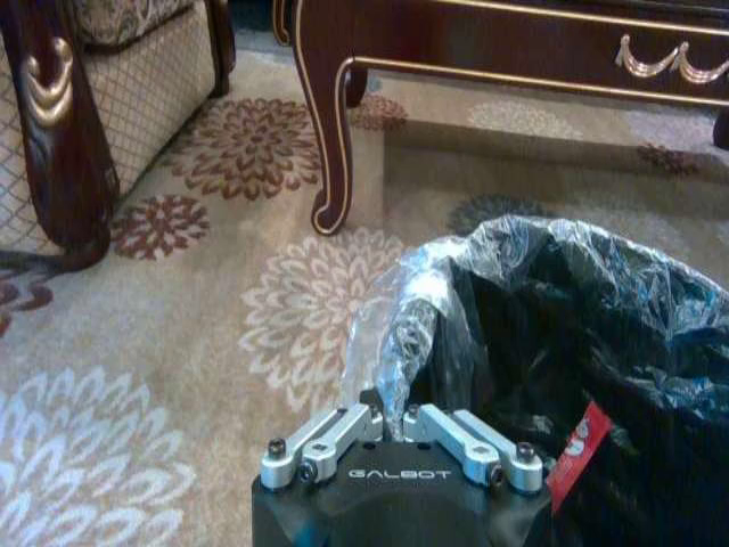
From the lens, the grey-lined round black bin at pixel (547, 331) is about 245 millimeters away.
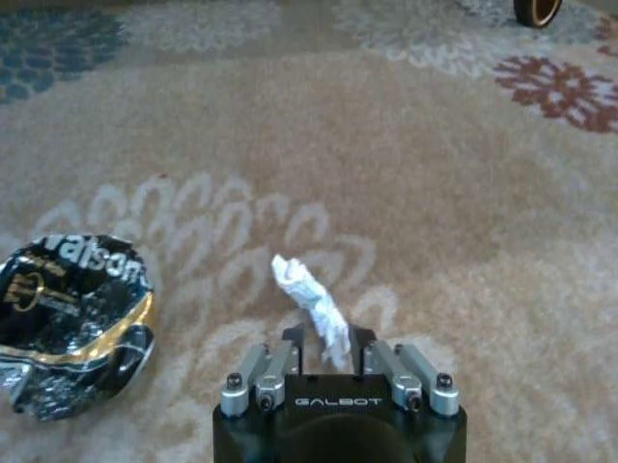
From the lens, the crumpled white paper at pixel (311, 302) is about 232 millimeters away.
